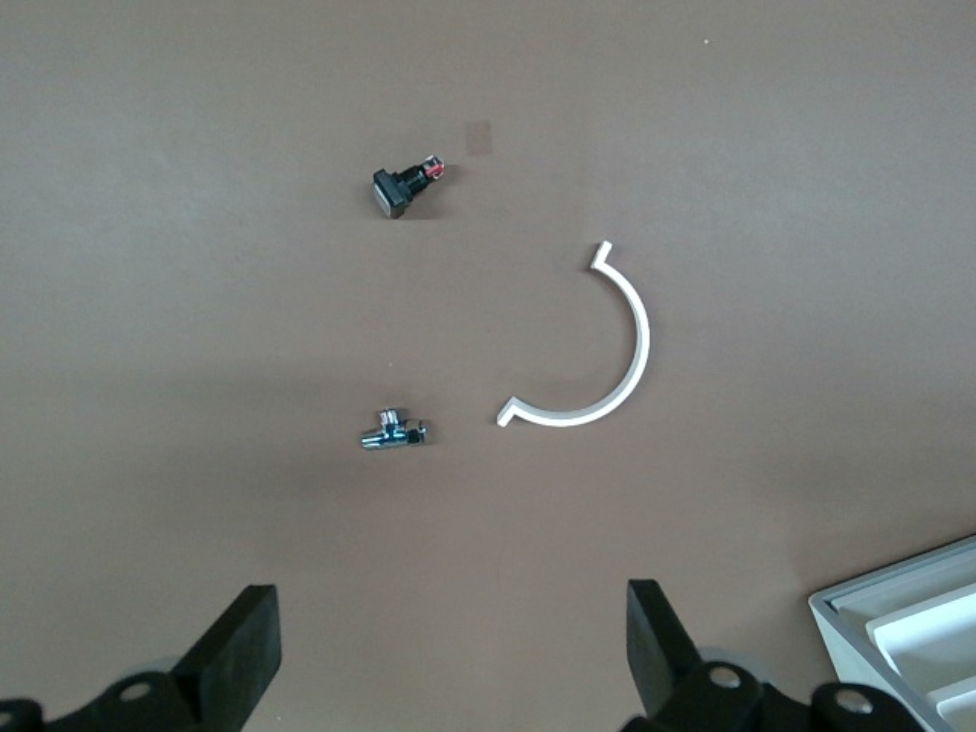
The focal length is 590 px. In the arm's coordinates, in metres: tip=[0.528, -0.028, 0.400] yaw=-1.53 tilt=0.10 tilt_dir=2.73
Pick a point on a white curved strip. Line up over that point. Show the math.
White curved strip: pixel (516, 407)
Going straight down, the gripper lands at: (499, 363)
Gap right in the picture ~ 0.015 m
Gap up in the picture ~ -0.040 m
Picture right, in the arm's axes = (cos(yaw), sin(yaw)) = (cos(-1.53), sin(-1.53)) = (0.041, -0.999)
Picture up, in the arm's axes = (-sin(yaw), cos(yaw)) = (0.999, 0.041)
Move = gap right * picture right + gap up * picture up = 0.015 * (0.041, -0.999) + (-0.040) * (0.999, 0.041) = (-0.039, -0.017) m
Goal = tip + move = (0.528, -0.028) + (-0.039, -0.017) = (0.489, -0.045) m
Length of the move = sqrt((-0.039)**2 + (-0.017)**2) = 0.043 m
Already lined up (within 0.02 m)? 0.043 >= 0.02, so no
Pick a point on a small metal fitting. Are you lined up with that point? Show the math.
Small metal fitting: pixel (394, 433)
Going straight down, the gripper lands at: (499, 363)
Gap right in the picture ~ -0.101 m
Gap up in the picture ~ -0.063 m
Picture right, in the arm's axes = (cos(yaw), sin(yaw)) = (cos(-1.53), sin(-1.53)) = (0.041, -0.999)
Picture up, in the arm's axes = (-sin(yaw), cos(yaw)) = (0.999, 0.041)
Move = gap right * picture right + gap up * picture up = -0.101 * (0.041, -0.999) + (-0.063) * (0.999, 0.041) = (-0.067, 0.098) m
Goal = tip + move = (0.528, -0.028) + (-0.067, 0.098) = (0.461, 0.070) m
Length of the move = sqrt((-0.067)**2 + 0.098**2) = 0.119 m
Lined up (within 0.02 m)? 0.119 >= 0.02, so no
